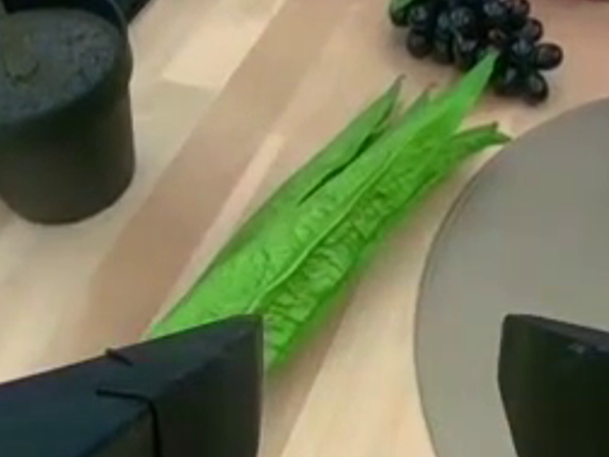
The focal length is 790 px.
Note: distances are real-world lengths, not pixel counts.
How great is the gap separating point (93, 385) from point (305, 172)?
0.404m

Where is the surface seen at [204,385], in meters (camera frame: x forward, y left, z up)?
(0.077, 0.010, -0.015)

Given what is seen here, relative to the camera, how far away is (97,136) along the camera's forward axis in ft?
1.492

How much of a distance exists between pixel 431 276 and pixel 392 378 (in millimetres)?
75

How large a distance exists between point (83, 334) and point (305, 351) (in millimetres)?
128

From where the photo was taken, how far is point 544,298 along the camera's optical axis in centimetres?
45.4

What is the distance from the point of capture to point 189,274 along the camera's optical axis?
0.475 meters

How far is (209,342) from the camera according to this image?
0.285 ft

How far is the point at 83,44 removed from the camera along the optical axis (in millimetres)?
466

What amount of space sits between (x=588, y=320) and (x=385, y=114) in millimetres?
189

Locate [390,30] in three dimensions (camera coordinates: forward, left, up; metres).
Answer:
(0.650, -0.071, 0.165)

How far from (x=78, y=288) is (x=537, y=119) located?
33.5 cm

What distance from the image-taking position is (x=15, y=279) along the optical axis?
0.478 metres

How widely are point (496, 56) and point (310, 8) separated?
0.653 feet

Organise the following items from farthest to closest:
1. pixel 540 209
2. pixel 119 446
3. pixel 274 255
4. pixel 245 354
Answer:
pixel 540 209 → pixel 274 255 → pixel 245 354 → pixel 119 446

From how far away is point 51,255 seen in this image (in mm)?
489

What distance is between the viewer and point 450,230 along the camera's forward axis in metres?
0.491

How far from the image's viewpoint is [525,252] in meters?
0.477

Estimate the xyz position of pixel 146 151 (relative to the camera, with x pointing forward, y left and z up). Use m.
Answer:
(0.554, 0.112, 0.055)

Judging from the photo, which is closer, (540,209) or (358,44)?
(540,209)

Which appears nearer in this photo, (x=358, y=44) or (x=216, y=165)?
(x=216, y=165)

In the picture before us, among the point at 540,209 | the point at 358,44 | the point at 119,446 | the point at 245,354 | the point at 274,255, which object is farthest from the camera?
the point at 358,44

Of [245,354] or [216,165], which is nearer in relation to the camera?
[245,354]
